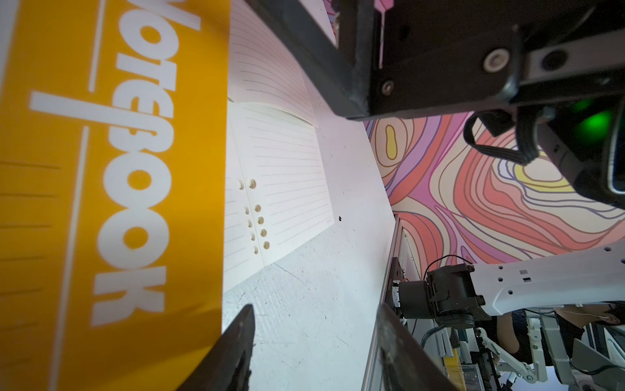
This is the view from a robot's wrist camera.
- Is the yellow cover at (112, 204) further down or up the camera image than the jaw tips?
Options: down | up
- up
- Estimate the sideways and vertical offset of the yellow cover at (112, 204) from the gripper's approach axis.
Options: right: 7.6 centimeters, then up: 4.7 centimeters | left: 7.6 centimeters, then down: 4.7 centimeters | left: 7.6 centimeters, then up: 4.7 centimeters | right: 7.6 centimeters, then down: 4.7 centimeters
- left: 7.6 centimeters, then up: 4.7 centimeters
